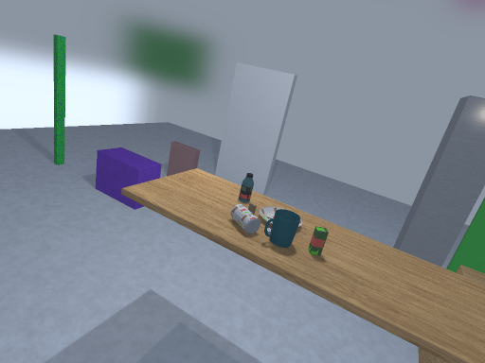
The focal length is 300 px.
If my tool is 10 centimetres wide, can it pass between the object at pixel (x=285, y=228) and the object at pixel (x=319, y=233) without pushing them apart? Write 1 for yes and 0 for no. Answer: 0
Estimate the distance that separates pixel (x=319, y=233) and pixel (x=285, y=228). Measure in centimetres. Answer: 12 centimetres.
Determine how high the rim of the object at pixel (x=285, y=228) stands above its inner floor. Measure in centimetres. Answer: 10 centimetres.
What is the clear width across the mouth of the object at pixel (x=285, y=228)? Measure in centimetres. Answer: 9 centimetres.
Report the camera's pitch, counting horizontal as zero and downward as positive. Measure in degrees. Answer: 19°.
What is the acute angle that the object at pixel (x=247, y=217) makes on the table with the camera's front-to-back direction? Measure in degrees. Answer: 36°.
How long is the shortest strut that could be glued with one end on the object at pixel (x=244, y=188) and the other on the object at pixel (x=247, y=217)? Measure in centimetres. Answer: 16 centimetres.
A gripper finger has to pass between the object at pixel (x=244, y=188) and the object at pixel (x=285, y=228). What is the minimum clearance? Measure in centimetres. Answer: 27 centimetres.
